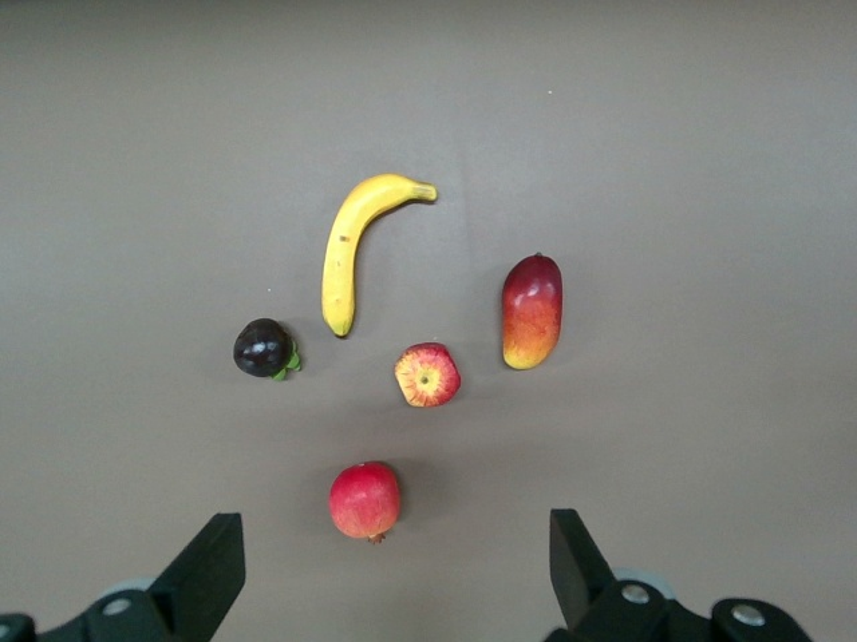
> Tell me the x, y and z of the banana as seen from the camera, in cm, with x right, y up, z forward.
(-5.1, 13.7, 53.0)
